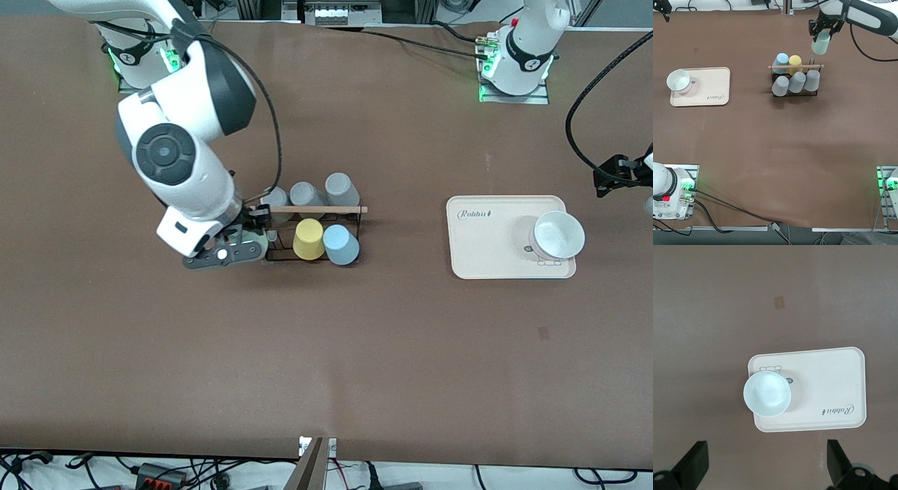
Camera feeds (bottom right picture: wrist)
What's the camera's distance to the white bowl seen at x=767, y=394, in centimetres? 54.4 centimetres or so.
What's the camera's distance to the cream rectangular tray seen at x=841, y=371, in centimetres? 53.2 centimetres or so.
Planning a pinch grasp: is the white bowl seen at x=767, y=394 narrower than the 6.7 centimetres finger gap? no
